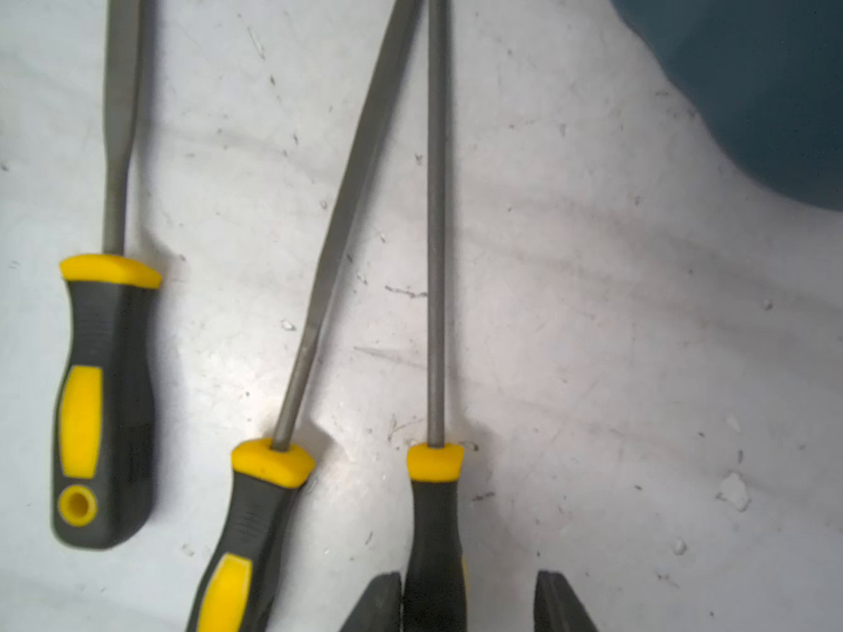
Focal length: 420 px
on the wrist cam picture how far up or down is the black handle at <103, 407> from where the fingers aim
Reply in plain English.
You need 3.8 cm up.
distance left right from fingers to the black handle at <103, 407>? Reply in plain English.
Approximately 8.0 cm left.
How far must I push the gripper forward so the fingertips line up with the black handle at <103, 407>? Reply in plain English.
It's 1.3 cm.
